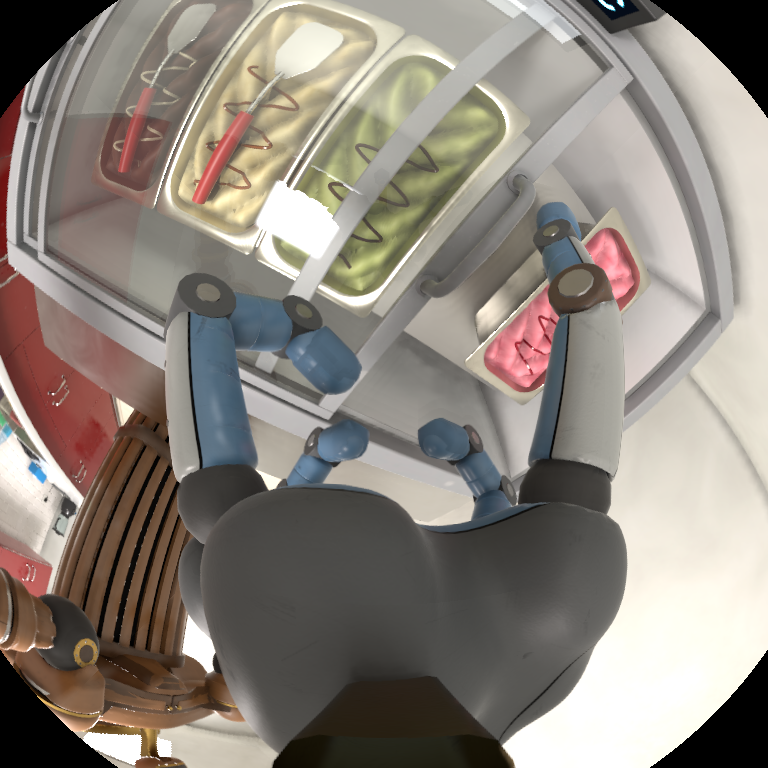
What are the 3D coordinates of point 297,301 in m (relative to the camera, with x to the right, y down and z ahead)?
(-0.036, -0.034, 0.109)

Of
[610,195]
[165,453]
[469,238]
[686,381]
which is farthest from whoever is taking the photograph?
[686,381]

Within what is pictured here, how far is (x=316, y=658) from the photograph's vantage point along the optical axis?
20 mm

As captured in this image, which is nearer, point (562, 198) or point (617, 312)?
point (617, 312)

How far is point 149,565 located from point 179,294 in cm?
73.1

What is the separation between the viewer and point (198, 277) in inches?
2.88

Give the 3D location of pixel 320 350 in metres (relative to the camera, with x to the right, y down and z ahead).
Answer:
(-0.025, -0.013, 0.106)

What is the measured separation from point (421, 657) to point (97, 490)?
0.749 m

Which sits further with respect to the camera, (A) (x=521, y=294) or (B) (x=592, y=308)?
(A) (x=521, y=294)

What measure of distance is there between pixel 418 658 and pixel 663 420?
1.172m

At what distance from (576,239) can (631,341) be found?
1.547 ft

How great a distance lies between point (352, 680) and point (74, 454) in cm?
233.7

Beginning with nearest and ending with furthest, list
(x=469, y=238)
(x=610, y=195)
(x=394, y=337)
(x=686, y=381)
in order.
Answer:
(x=469, y=238), (x=394, y=337), (x=610, y=195), (x=686, y=381)

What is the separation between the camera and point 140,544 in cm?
38.9

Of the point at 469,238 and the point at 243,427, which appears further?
the point at 469,238

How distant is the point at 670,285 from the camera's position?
304 mm

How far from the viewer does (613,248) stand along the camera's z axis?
0.271 meters

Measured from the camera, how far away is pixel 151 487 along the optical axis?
46.3cm

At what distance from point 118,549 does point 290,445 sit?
493 millimetres

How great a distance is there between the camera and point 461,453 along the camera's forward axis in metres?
0.149

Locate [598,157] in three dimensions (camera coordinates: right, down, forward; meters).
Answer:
(0.310, -0.327, 0.225)

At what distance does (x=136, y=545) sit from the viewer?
377 millimetres

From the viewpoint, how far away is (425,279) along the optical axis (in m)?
0.219
